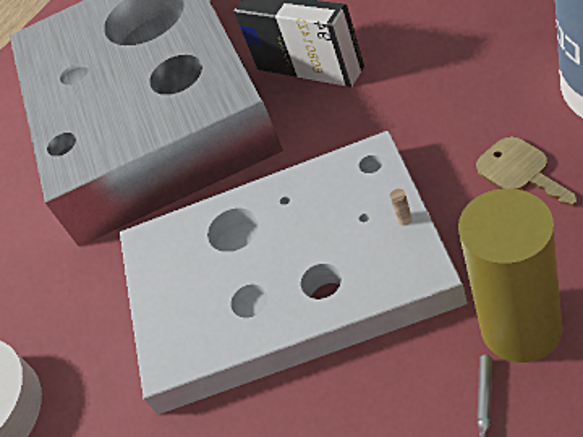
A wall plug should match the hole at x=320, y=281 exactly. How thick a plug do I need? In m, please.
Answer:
0.018
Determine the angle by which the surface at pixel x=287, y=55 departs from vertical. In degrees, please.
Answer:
0
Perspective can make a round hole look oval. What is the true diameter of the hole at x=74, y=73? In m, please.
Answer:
0.018
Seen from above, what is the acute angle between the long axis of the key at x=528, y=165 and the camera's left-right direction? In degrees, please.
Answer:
51
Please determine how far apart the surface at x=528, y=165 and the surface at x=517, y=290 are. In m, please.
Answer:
0.110
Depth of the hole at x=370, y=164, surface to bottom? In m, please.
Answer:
0.009
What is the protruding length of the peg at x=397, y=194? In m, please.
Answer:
0.018
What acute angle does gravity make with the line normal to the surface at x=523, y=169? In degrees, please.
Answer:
0
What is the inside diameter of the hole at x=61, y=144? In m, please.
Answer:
0.016
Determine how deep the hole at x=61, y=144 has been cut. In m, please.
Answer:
0.010
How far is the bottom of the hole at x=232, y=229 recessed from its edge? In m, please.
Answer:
0.012
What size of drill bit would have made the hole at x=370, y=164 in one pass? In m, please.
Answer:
0.011
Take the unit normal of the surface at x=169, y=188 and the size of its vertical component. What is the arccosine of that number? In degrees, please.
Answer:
90
